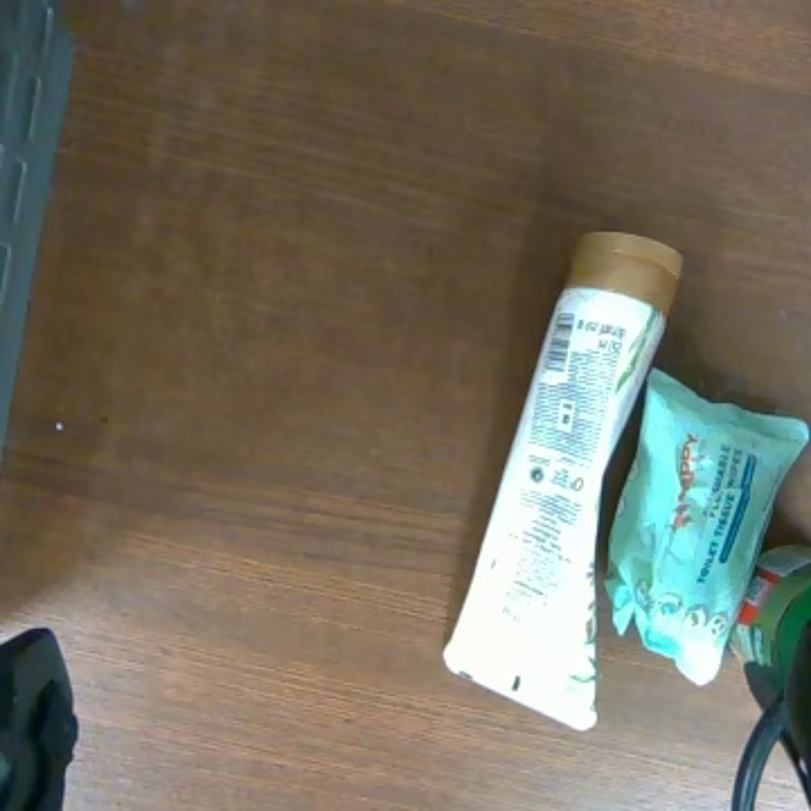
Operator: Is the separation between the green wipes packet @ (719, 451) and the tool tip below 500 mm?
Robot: yes
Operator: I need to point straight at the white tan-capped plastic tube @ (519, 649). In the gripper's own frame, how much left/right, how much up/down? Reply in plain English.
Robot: In the gripper's frame, pointing the fingers straight at the white tan-capped plastic tube @ (519, 649) calls for a shift of 38 mm right and 168 mm down.
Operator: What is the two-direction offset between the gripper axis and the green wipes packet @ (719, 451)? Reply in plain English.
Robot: Aligning the claw with the green wipes packet @ (719, 451) in the end effector's frame takes 125 mm right and 86 mm down.
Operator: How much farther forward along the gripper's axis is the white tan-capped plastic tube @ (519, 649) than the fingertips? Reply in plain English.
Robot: Moving straight along its axis, the tool tip reaches the level of the white tan-capped plastic tube after 174 mm.
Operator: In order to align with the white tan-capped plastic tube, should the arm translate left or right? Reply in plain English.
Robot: The white tan-capped plastic tube lies to the gripper's right.
